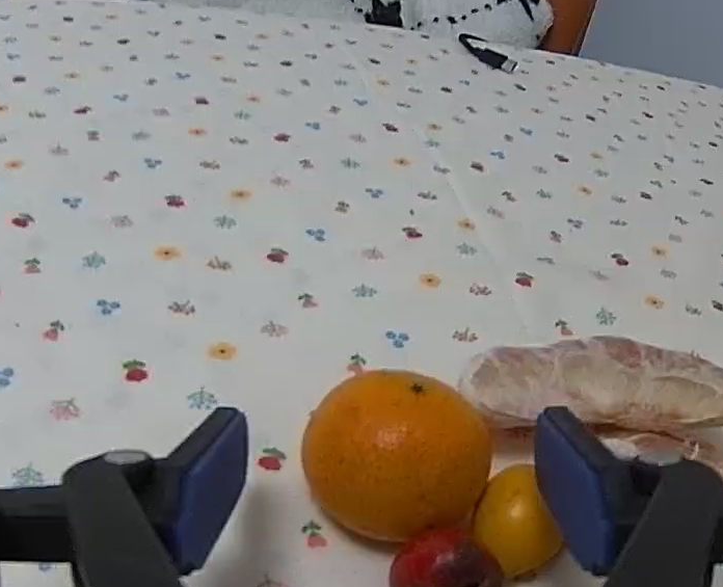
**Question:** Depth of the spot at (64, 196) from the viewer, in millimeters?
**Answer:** 268 mm

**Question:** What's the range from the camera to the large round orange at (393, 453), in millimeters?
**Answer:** 168 mm

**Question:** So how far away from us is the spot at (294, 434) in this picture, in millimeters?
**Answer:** 205 mm

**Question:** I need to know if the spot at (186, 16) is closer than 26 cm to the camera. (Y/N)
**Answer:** N

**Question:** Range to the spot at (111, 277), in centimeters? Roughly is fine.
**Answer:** 24 cm

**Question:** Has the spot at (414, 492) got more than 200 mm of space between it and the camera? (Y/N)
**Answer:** N

